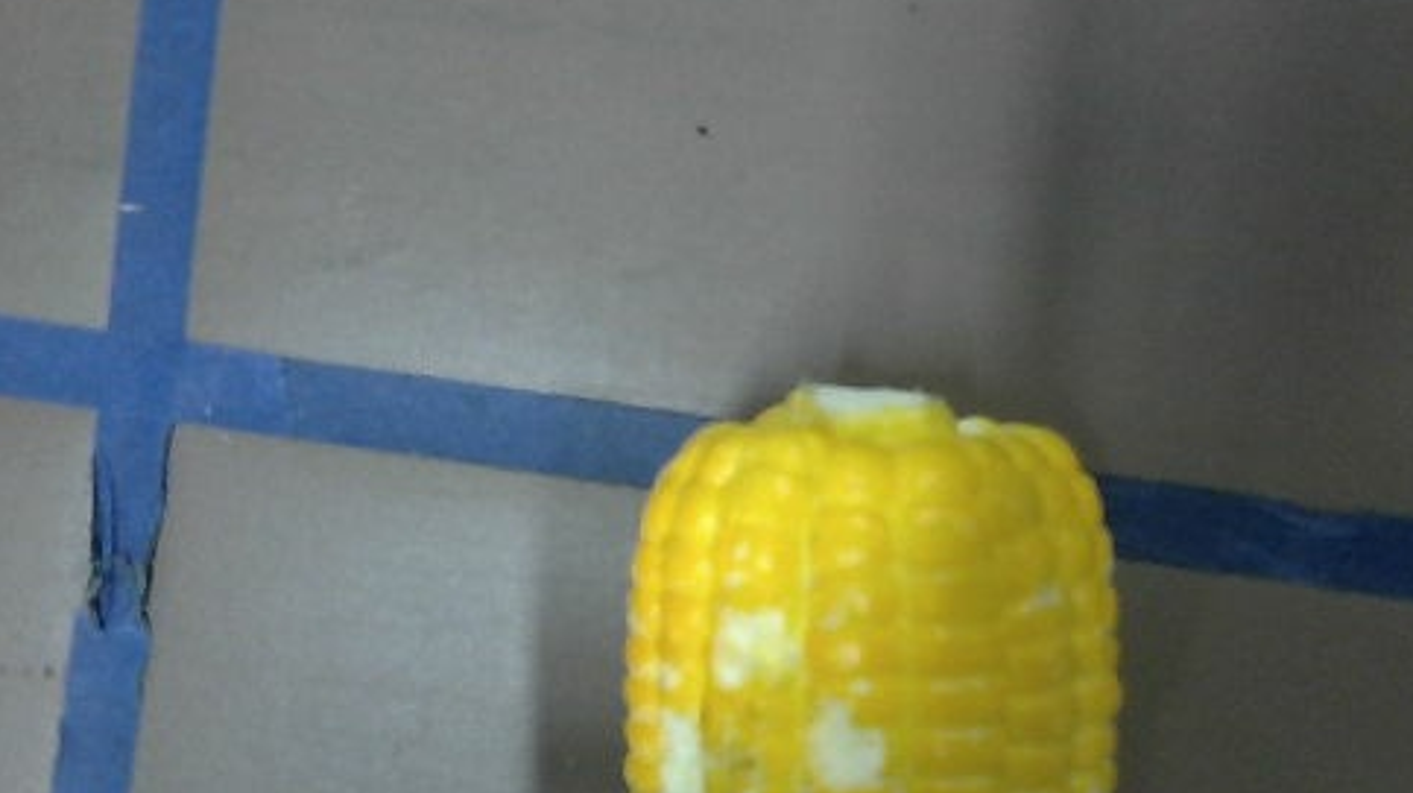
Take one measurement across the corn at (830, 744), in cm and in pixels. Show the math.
True span ≈ 4.5 cm
Edge pixels: (627, 744), (1113, 744)
Span in pixels = 1113 - 627 = 486 px
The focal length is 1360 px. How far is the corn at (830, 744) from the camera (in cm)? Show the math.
Depth = focal length * true span / span in pixels = 1360 * 4.5 / 486 = 12.6 cm
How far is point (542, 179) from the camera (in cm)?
16.6
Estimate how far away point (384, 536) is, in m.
0.169
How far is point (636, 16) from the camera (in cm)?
16.5
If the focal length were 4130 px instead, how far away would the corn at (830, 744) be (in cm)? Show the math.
Depth = focal length * true span / span in pixels = 4130 * 4.5 / 486 = 38.2 cm
